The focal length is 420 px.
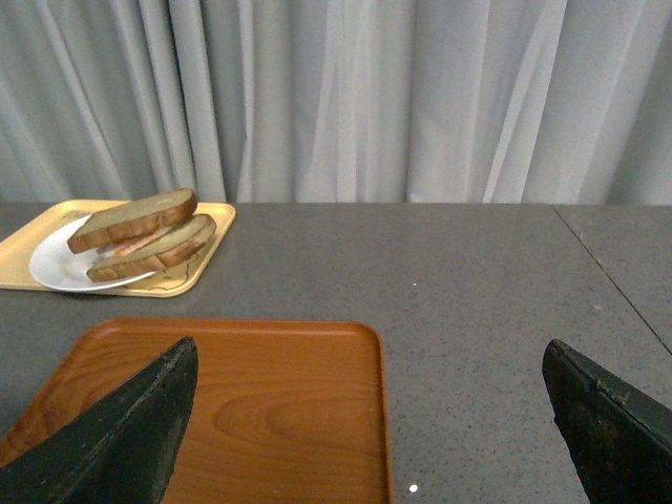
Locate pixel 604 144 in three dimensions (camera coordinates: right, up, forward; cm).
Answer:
(40.7, 17.1, 62.9)

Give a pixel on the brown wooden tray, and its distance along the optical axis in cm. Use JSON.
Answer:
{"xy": [263, 410], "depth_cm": 36.1}

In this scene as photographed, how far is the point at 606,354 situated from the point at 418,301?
0.193 meters

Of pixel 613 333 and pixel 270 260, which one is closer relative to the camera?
pixel 613 333

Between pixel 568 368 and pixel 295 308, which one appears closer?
pixel 568 368

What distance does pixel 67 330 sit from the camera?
1.488 ft

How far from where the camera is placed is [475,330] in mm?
442

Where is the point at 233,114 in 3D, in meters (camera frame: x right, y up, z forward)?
(-0.154, 0.214, 0.627)

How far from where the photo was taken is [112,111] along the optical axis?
64.6cm

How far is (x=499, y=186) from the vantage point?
655 mm

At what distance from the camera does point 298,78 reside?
578mm

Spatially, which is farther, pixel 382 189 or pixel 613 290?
pixel 382 189

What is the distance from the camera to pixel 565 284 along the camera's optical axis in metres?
0.507

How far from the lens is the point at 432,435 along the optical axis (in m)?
0.342

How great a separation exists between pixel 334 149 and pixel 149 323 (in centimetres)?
35.7

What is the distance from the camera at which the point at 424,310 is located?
0.469m

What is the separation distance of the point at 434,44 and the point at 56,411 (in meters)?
0.580

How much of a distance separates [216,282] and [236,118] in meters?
0.267
